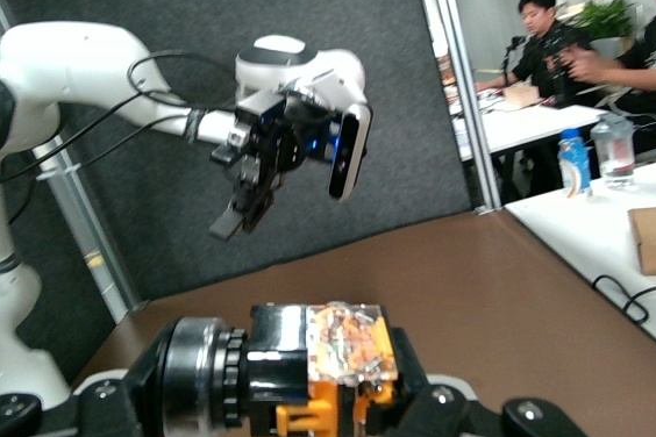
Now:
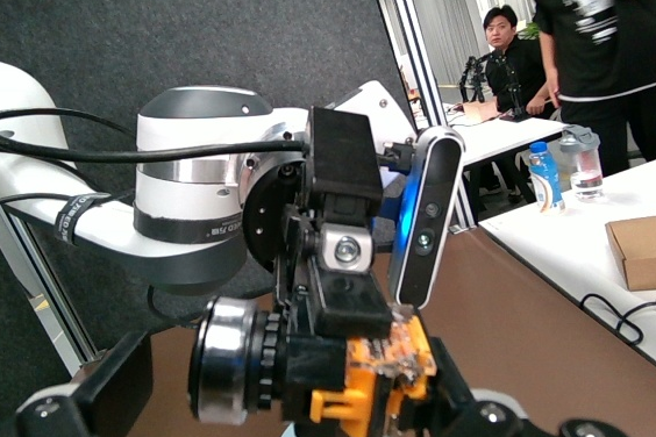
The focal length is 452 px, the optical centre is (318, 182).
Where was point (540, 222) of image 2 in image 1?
[565, 207]
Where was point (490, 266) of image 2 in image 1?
[510, 246]
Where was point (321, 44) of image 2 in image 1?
[360, 24]
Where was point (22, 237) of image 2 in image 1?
[79, 195]
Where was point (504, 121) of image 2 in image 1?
[544, 107]
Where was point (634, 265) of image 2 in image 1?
[650, 250]
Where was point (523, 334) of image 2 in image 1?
[534, 308]
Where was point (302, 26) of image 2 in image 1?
[342, 6]
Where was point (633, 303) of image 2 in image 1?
[644, 286]
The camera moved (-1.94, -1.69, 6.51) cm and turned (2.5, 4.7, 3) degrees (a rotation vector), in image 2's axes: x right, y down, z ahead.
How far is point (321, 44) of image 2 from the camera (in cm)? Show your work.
Match in image 1: (360, 24)
Lens distortion: small
With the camera's turn undone = (360, 24) rotated by (-2.5, -4.7, -3) degrees = (315, 45)
Disparity in x = 315 - 321 = -6 px, too small to triangulate
Depth ≈ 127.7 cm
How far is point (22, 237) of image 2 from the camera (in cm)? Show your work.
Match in image 1: (79, 195)
Lens distortion: small
With the camera's turn undone = (79, 195) rotated by (-2.5, -4.7, -3) degrees = (30, 230)
Disparity in x = 30 - 22 = 8 px, too small to triangulate
Depth ≈ 121.0 cm
